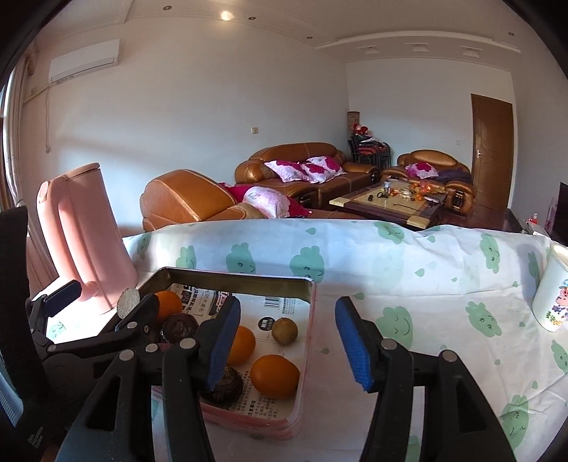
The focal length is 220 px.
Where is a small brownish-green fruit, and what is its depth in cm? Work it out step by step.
Pixel: (285, 331)
Endpoints: (274, 321), (294, 341)
Span in pixels = sqrt((294 - 274)^2 + (341 - 321)^2) = 28 px
Real span: about 2.7 cm
Depth = focal length * real span / span in pixels = 220 * 2.7 / 28 = 21.2 cm
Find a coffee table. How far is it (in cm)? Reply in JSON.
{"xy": [394, 203], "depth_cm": 156.4}
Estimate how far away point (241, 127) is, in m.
2.446
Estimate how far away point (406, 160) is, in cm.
319.6
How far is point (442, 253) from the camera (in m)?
0.238
